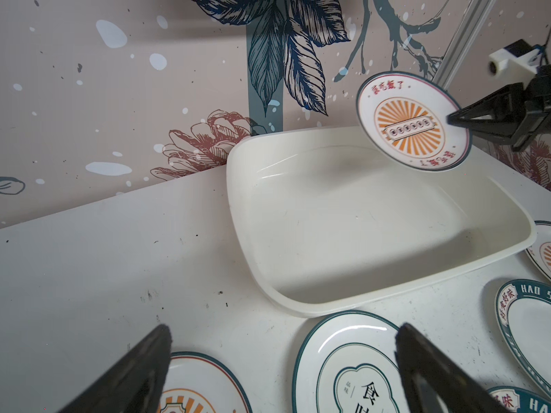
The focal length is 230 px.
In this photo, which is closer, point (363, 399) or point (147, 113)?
point (363, 399)

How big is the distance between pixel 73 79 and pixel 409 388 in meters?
0.471

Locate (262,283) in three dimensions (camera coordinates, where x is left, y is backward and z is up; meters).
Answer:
(0.014, -0.264, -0.081)

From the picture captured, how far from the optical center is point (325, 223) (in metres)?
0.426

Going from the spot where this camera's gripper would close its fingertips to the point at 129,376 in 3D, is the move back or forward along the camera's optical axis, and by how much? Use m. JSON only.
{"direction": "back", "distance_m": 0.023}

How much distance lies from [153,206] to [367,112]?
0.396 metres

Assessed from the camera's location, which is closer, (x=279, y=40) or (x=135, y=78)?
(x=135, y=78)

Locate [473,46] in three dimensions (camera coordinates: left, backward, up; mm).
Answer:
(-563, -633, 425)

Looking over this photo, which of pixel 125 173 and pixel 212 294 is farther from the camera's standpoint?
pixel 125 173

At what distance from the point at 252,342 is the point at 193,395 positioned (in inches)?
3.16

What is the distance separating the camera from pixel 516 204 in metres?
0.374

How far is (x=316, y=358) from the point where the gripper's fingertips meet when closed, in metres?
0.240

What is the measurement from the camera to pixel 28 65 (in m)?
0.301

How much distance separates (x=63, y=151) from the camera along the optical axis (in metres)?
0.377

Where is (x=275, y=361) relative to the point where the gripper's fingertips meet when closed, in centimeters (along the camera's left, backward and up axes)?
(0.2, -20.0, -13.2)

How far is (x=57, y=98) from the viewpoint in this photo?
33.5 centimetres

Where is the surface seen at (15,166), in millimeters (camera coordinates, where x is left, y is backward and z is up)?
(388, -358, 56)

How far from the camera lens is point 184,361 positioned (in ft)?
0.909

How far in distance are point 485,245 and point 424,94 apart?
27.5cm

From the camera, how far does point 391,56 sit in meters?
0.594

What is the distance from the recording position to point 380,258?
15.38 inches

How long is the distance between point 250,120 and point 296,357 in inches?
16.63

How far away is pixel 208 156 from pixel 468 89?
78.0 centimetres

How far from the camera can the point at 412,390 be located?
8.3 cm

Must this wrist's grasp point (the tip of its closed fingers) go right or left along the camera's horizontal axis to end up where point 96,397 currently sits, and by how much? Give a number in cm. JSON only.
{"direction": "left", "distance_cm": 4.9}
